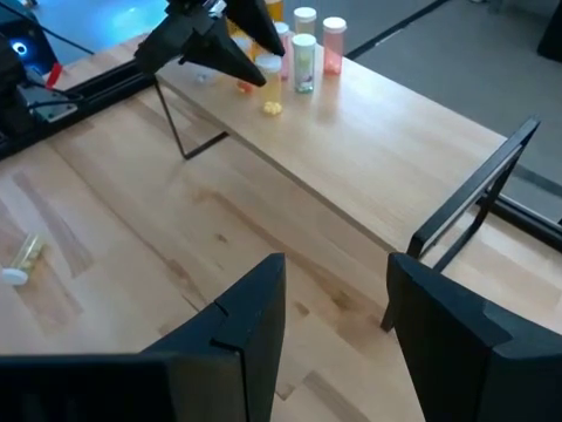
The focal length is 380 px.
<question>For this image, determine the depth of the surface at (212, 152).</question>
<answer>604 mm</answer>
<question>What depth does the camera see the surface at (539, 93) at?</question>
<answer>1977 mm</answer>
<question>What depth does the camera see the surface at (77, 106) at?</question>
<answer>664 mm</answer>
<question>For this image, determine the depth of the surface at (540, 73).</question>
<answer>2088 mm</answer>
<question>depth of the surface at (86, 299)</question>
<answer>460 mm</answer>
